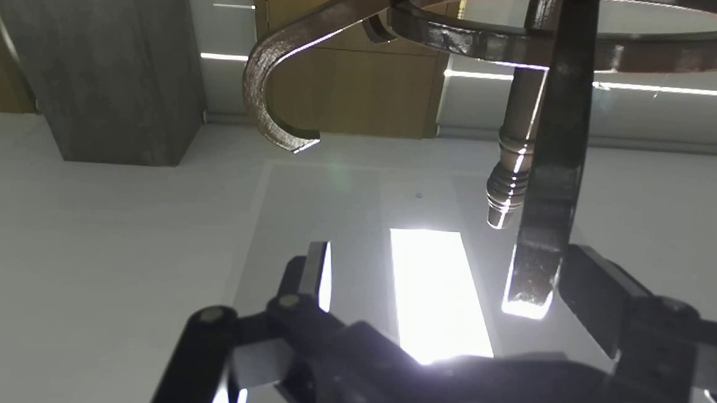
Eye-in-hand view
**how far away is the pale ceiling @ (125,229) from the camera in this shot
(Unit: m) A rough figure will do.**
That's 1.8 meters.

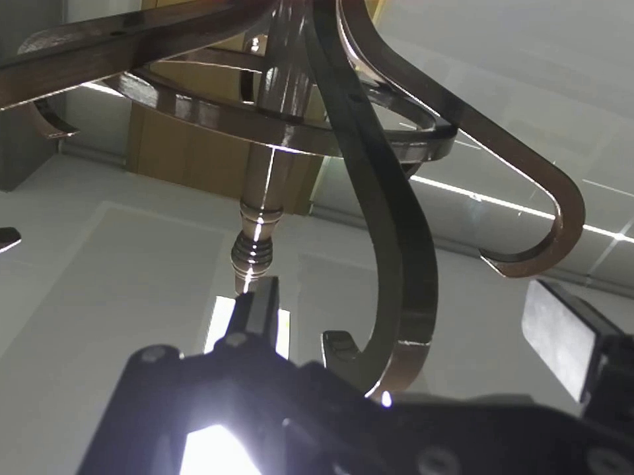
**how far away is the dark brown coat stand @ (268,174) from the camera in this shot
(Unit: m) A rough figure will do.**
That's 0.4 meters.

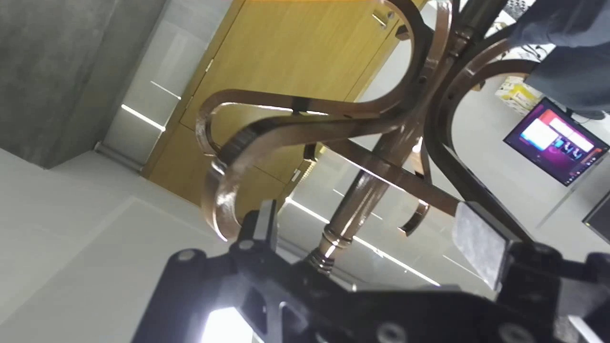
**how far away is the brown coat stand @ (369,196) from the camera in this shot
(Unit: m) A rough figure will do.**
That's 0.4 meters.

